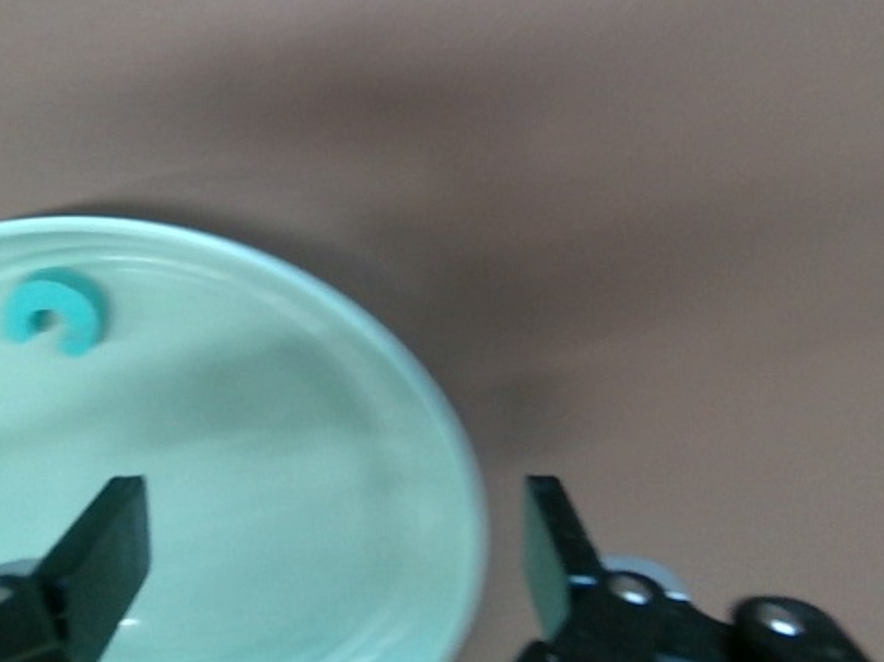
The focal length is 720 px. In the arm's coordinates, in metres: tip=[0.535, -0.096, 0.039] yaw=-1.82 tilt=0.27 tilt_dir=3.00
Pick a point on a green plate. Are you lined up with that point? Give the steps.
Green plate: at (299, 451)
Going straight down, the gripper lands at: (340, 398)
Error right in the image ≈ -0.013 m
Error up in the image ≈ -0.019 m
Image right, in the arm's axes = (cos(yaw), sin(yaw)) = (cos(-1.82), sin(-1.82)) = (-0.247, -0.969)
Image up, in the arm's axes = (-sin(yaw), cos(yaw)) = (0.969, -0.247)
Move = error right · image right + error up · image up = -0.013 · (-0.247, -0.969) + (-0.019) · (0.969, -0.247) = (-0.015, 0.017) m
Target = tip + move = (0.535, -0.096) + (-0.015, 0.017) = (0.520, -0.079) m
Length of the move = √((-0.015)² + 0.017²) = 0.023 m
Lined up (within 0.02 m)? 0.023 ≥ 0.02, so no
